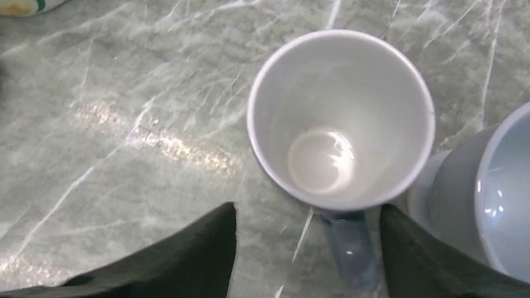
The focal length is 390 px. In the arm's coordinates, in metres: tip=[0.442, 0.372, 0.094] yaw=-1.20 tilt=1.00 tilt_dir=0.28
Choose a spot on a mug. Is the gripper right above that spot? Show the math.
Mug: at (340, 114)
Spot straight below the gripper: (294, 212)
Error right in the image ≈ 0.017 m
Error up in the image ≈ 0.043 m
Image right, in the arm's axes = (cos(yaw), sin(yaw)) = (cos(-1.20), sin(-1.20)) = (0.362, -0.932)
Image up, in the arm's axes = (-sin(yaw), cos(yaw)) = (0.932, 0.362)
Move = error right × image right + error up × image up = 0.017 × (0.362, -0.932) + 0.043 × (0.932, 0.362) = (0.046, 0.000) m
Goal = tip + move = (0.442, 0.372) + (0.046, 0.000) = (0.488, 0.372) m
Length of the move = √(0.046² + 0.000²) = 0.046 m
Lined up (within 0.02 m)? 0.046 ≥ 0.02, so no
